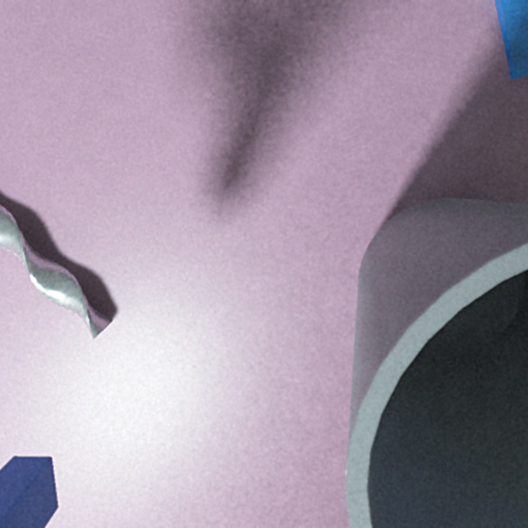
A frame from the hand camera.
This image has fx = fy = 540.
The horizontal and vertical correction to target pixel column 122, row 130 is 2.0 inches left and 2.5 inches up.
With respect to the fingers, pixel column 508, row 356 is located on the right.
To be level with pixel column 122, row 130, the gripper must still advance 2.7 inches.
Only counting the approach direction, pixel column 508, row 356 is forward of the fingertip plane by 2.2 inches.
